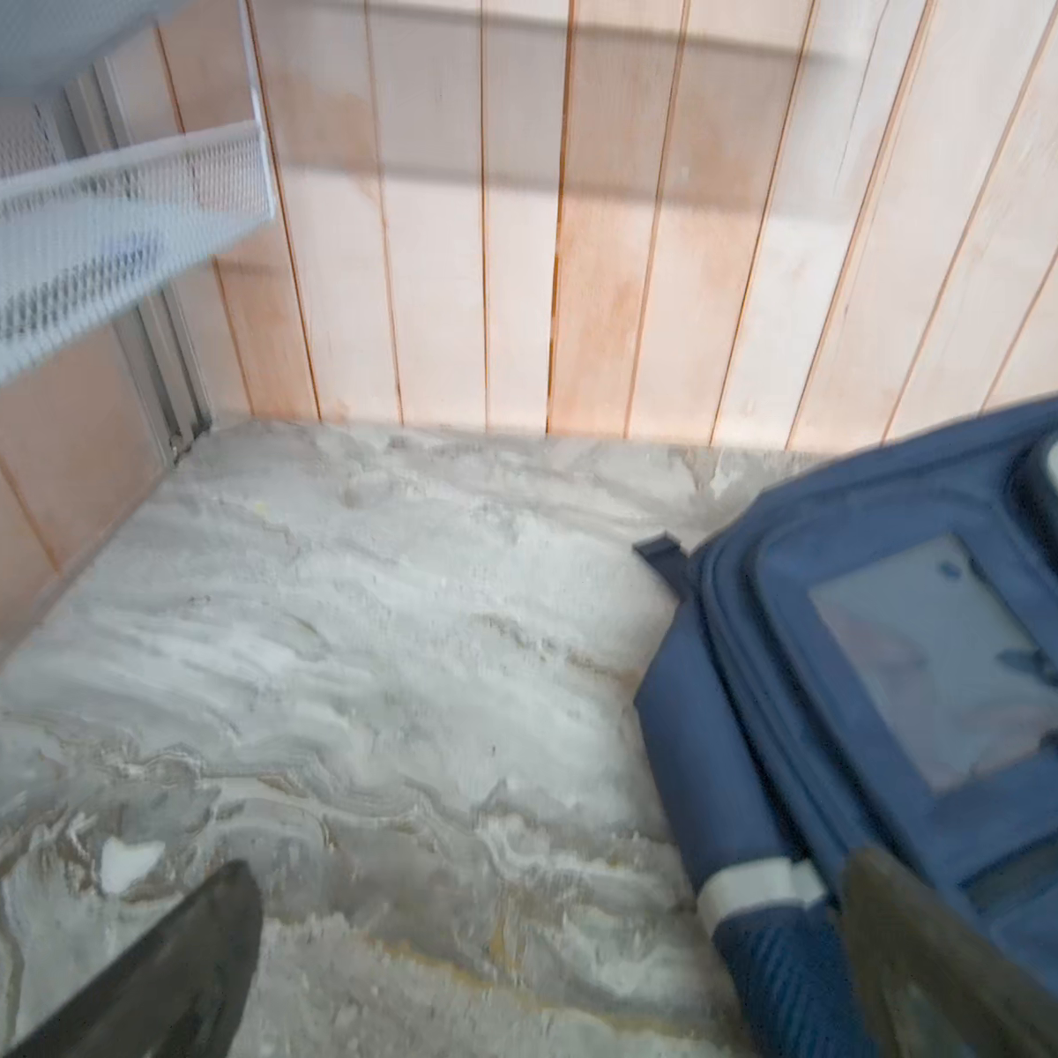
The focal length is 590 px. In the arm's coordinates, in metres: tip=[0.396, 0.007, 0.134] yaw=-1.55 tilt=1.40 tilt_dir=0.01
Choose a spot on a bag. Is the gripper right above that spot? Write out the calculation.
Bag: pixel (1004, 686)
Where the gripper would land: below the picture
Error right in the picture ≈ 0.158 m
Error up in the picture ≈ 0.087 m
Picture right, in the arm's axes = (cos(yaw), sin(yaw)) = (cos(-1.55), sin(-1.55)) = (0.021, -1.000)
Picture up, in the arm's axes = (-sin(yaw), cos(yaw)) = (1.000, 0.021)
Move = error right * picture right + error up * picture up = 0.158 * (0.021, -1.000) + 0.087 * (1.000, 0.021) = (0.090, -0.156) m
Goal = tip + move = (0.396, 0.007) + (0.090, -0.156) = (0.486, -0.149) m
Length of the move = sqrt(0.090^2 + (-0.156)^2) = 0.180 m
Lined up (within 0.02 m)? 0.180 >= 0.02, so no
